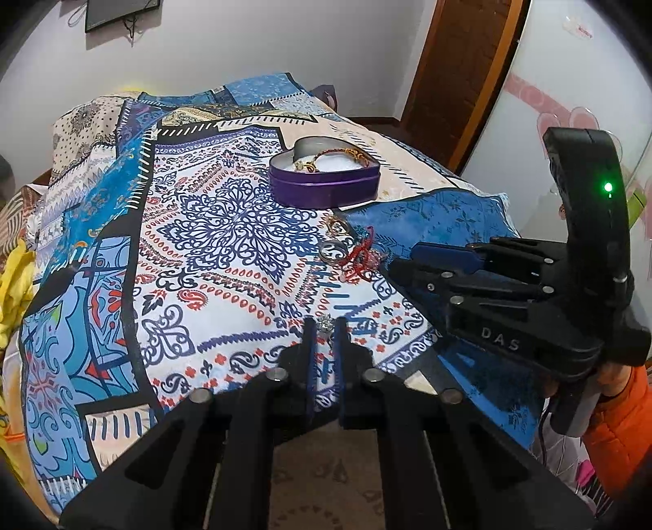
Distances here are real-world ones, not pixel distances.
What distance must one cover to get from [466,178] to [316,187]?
121.3 centimetres

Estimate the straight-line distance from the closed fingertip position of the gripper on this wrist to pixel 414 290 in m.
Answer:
0.07

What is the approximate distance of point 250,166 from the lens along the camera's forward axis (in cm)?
25.3

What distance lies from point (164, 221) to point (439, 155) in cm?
205.0

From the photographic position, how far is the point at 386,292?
0.533 feet

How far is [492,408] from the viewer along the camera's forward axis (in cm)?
10.5

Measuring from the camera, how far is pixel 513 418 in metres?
0.10

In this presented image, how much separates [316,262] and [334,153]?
13.6 cm

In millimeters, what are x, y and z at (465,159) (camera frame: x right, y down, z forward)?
(701, -522, 1043)

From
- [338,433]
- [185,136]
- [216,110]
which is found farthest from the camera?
[216,110]

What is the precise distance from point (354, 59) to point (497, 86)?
105.5 centimetres

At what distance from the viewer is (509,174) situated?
0.87m

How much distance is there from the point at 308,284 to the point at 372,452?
108 millimetres

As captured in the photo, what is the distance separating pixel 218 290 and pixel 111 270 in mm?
78

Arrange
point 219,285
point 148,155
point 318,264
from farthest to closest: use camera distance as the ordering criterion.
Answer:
point 148,155 → point 318,264 → point 219,285

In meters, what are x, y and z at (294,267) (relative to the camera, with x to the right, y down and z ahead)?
(-0.022, 0.003, 0.171)

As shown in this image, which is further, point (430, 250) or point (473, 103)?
point (473, 103)

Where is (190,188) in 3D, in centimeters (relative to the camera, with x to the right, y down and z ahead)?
(-12.8, -7.0, 20.4)

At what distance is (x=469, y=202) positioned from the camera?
0.24m

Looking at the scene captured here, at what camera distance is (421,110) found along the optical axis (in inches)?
66.67

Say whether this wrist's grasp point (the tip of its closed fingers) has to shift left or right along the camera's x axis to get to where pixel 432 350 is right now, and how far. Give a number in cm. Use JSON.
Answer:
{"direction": "right", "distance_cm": 6.2}

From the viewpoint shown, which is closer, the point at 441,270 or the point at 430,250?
the point at 441,270

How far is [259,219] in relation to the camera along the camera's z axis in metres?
0.20

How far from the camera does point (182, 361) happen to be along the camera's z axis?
9.4cm

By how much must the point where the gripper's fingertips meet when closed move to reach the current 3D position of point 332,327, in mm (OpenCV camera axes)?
(3, 2, 10)

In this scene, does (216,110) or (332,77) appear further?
(332,77)

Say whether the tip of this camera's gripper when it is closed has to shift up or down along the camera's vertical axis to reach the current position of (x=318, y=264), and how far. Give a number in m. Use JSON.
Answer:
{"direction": "up", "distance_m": 0.033}
